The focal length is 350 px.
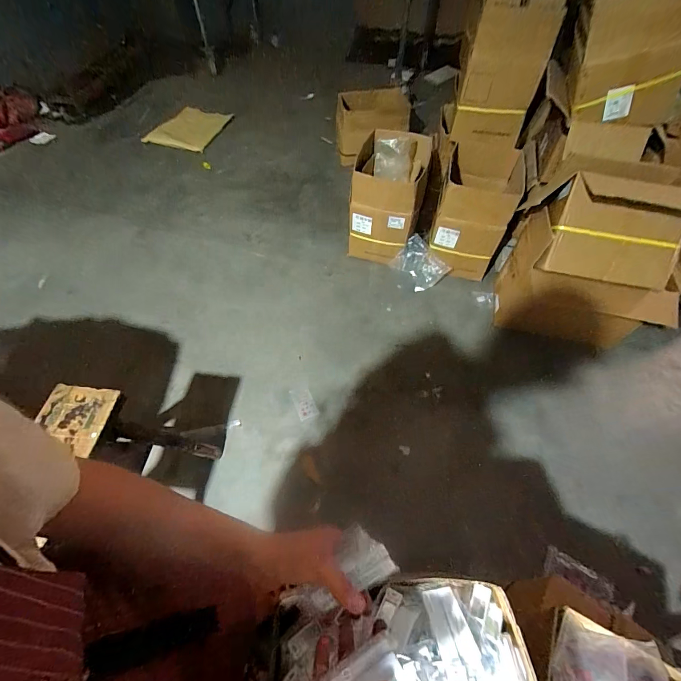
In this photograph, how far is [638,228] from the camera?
111.7 centimetres

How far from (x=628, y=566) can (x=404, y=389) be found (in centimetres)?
86.9

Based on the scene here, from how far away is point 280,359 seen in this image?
1.49 meters

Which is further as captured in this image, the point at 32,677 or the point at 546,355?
the point at 546,355

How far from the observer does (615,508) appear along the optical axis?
1.22 m

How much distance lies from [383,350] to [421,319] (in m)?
0.25

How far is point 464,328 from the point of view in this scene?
1.60 meters

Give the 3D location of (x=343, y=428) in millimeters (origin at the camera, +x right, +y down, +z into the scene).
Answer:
(11, 339, 1323)

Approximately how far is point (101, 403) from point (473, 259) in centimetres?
150.9

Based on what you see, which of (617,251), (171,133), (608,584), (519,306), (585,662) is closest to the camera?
(585,662)

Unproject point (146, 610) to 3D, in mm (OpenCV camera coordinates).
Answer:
(-187, 260, 333)

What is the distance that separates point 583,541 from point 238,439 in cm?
121.3

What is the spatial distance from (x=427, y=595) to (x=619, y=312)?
51.73 inches

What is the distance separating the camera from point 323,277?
1777 millimetres

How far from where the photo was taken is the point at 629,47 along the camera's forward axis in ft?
3.52

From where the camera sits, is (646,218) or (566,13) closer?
(646,218)

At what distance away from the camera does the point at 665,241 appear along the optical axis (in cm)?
110.8

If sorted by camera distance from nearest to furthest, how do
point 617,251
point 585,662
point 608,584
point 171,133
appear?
1. point 585,662
2. point 608,584
3. point 617,251
4. point 171,133

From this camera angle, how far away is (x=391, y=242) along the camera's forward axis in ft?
5.51

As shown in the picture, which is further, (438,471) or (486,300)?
(486,300)

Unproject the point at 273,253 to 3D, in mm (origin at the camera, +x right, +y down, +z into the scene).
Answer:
(-378, -491, 1949)

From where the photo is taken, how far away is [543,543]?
112.6 cm

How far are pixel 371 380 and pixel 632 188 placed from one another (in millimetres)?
1061
